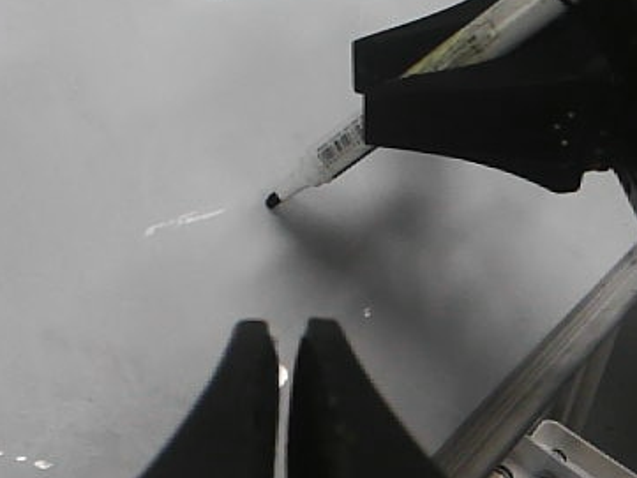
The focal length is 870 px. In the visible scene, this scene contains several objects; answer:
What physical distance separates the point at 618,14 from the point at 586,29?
0.011 meters

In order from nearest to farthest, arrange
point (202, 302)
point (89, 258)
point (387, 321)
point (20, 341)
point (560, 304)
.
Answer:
point (20, 341), point (89, 258), point (202, 302), point (387, 321), point (560, 304)

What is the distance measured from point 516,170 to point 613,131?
0.111 feet

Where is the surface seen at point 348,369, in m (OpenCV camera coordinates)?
(0.003, 0.014, 0.099)

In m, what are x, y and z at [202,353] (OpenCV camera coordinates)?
(-0.038, 0.037, 0.286)

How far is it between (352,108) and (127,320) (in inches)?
5.74

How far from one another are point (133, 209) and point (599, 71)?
15.6cm

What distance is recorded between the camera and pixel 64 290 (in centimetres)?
26.3

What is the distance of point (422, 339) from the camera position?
354 millimetres

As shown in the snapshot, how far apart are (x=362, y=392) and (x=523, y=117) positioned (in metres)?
0.206

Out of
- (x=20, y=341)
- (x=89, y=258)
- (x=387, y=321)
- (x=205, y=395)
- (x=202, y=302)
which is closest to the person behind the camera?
(x=205, y=395)

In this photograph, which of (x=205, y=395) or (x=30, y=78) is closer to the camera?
(x=205, y=395)

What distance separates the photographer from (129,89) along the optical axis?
0.979ft

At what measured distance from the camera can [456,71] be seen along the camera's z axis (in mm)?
284

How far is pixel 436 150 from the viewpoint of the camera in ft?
0.970

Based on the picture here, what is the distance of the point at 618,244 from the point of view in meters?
0.464

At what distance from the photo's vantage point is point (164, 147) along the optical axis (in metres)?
0.301

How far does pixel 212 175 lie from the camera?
0.311 metres

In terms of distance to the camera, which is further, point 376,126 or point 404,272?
point 404,272

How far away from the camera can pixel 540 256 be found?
0.420 meters

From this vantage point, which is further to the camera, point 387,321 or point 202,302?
point 387,321

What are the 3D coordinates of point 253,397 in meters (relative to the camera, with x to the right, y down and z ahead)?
(-0.007, 0.016, 0.092)

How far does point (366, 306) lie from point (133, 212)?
0.333ft
